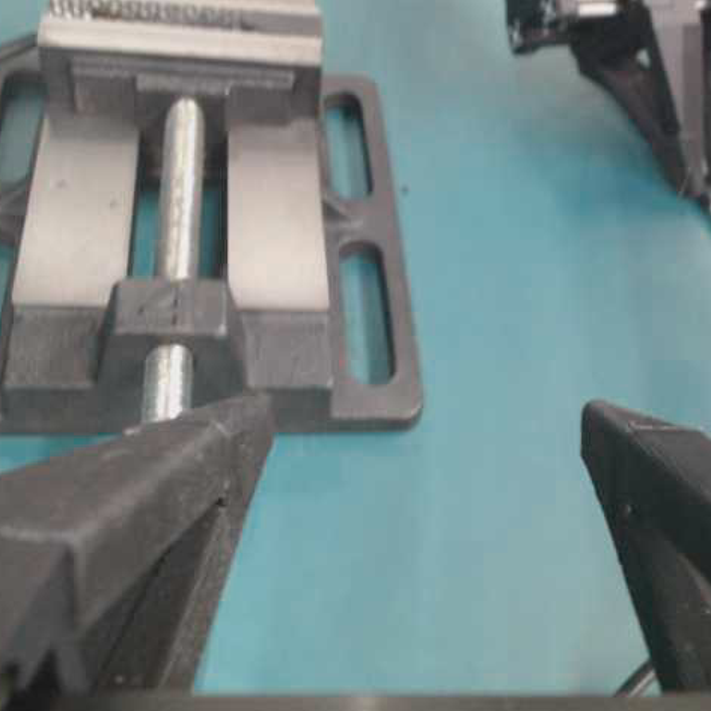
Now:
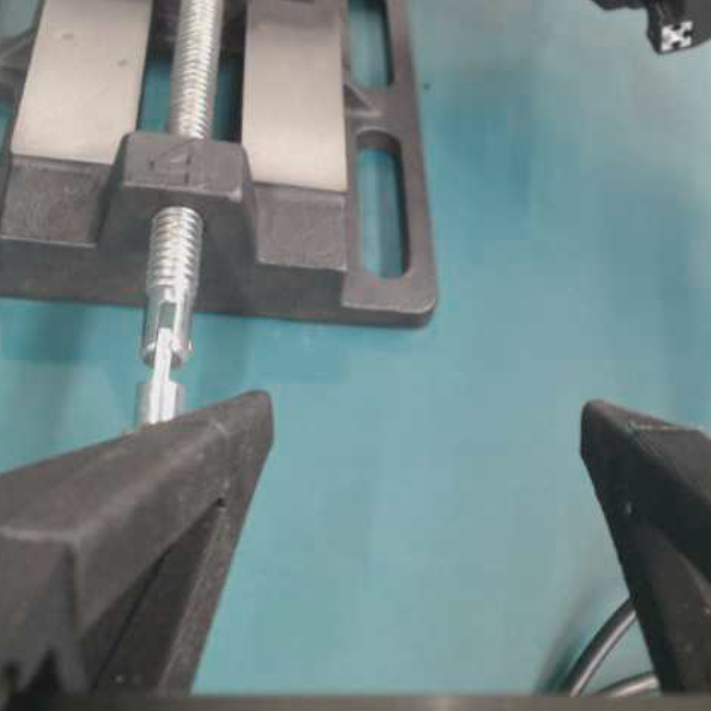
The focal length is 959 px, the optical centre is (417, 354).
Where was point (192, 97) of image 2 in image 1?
[177, 237]
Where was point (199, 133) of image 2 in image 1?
[185, 271]
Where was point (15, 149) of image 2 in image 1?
[16, 299]
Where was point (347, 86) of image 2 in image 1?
[326, 203]
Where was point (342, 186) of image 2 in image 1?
[325, 304]
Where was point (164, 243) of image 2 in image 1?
[156, 383]
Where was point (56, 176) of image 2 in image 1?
[55, 322]
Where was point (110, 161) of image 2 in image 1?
[105, 305]
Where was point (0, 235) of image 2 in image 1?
[6, 382]
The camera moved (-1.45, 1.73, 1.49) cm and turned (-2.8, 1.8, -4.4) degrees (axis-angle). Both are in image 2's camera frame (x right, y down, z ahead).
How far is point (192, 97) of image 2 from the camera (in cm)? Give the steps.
In image 1: (177, 237)
Lens distortion: small
Corrected for the turn = (177, 237) rotated by (2.8, -1.8, 4.4) degrees = (154, 168)
Parallax in y = 168 - 97 = 71 px
Pixels from centre = 168 - 354 = -186 px
Depth = (focal length * move down - pixels from centre * move ahead) / parallax = (959 * 1.73 - (-186) * 1.49) / 71 = (1659.07 - (-277.14)) / 71 = 1936.21 / 71 = 27.3 cm
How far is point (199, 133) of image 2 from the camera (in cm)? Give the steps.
In image 1: (185, 271)
Lens distortion: small
Corrected for the turn = (185, 271) rotated by (2.8, -1.8, 4.4) degrees = (160, 204)
Parallax in y = 204 - 133 = 71 px
Pixels from centre = 204 - 354 = -150 px
Depth = (focal length * move down - pixels from centre * move ahead) / parallax = (959 * 1.73 - (-150) * 1.49) / 71 = (1659.07 - (-223.5)) / 71 = 1882.57 / 71 = 26.5 cm
